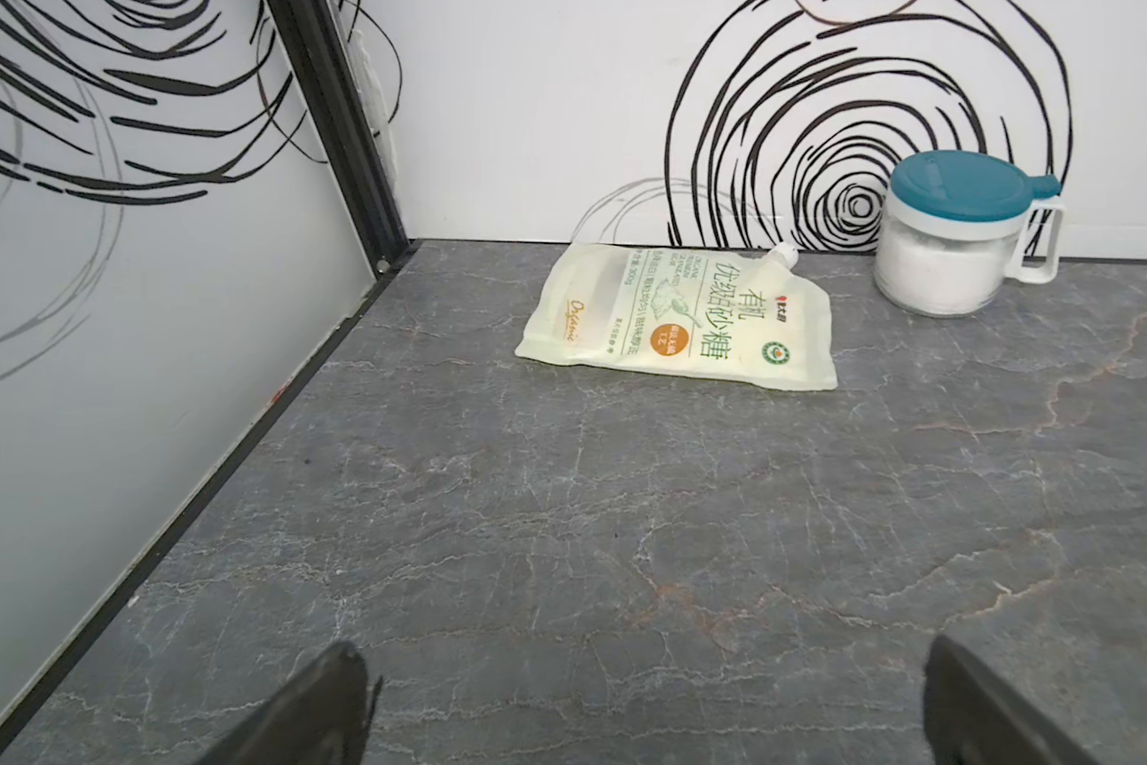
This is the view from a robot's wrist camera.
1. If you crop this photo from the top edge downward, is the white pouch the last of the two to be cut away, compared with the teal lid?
yes
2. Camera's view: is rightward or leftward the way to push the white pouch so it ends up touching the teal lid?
rightward
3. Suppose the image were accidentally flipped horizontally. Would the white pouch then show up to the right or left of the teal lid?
right
